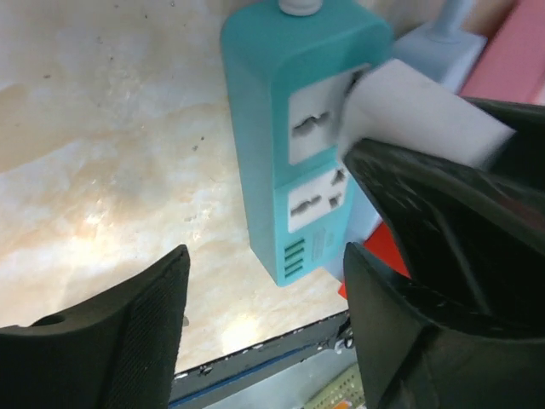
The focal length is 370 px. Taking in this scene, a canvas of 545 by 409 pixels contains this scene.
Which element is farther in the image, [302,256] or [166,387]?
[302,256]

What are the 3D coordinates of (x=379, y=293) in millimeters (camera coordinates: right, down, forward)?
(30, 25, 104)

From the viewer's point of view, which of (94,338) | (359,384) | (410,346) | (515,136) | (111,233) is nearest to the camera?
(94,338)

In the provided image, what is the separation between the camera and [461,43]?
0.511ft

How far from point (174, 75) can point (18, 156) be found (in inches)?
2.23

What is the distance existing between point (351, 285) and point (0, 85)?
0.414 ft

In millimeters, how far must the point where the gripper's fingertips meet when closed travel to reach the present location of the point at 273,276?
77

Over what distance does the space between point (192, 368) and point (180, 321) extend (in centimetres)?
24.4

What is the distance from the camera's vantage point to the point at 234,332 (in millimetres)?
333

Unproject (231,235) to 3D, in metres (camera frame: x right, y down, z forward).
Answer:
(-0.024, 0.018, 0.216)

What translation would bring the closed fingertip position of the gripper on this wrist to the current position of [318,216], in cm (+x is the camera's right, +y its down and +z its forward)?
(2.5, -1.3, 3.9)

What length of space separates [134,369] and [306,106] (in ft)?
0.304

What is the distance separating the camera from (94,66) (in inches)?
4.28

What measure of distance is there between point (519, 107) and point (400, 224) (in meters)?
0.048

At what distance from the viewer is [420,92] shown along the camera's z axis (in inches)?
4.34

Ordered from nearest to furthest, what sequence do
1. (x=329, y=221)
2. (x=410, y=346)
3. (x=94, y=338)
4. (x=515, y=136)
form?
(x=94, y=338), (x=410, y=346), (x=515, y=136), (x=329, y=221)

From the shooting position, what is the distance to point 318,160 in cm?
15.2

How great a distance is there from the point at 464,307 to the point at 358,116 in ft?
0.208

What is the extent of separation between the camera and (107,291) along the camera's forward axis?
0.095 meters

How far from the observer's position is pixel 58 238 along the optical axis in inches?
5.80

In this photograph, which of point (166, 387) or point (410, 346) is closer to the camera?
point (410, 346)

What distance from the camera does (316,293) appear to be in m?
0.383

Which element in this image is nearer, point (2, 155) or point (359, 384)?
point (2, 155)

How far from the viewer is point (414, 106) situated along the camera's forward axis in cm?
10.8

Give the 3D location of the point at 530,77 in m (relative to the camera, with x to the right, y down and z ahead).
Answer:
(0.135, -0.067, 0.192)

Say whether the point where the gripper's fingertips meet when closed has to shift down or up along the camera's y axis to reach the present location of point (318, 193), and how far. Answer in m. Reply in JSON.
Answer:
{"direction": "up", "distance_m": 0.024}

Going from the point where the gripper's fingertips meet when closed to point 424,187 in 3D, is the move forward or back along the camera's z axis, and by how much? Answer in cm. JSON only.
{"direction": "back", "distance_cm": 4.7}
